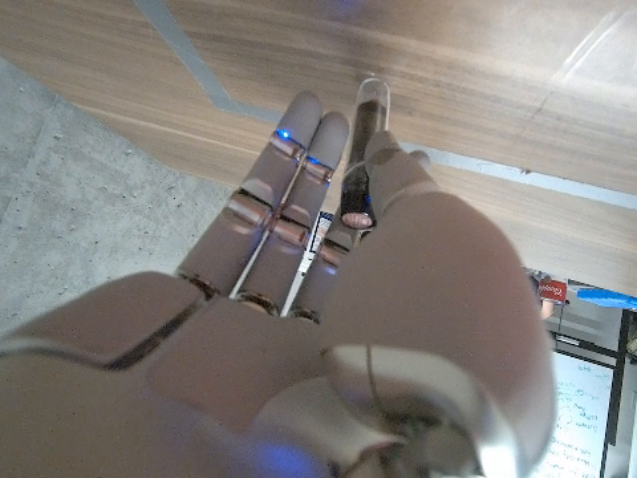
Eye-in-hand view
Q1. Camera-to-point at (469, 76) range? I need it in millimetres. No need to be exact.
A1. 134

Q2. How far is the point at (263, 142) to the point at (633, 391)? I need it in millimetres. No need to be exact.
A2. 2749

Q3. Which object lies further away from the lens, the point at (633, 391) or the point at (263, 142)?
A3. point at (633, 391)

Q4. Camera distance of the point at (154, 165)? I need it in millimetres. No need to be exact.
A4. 514

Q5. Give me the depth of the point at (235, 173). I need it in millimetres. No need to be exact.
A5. 428

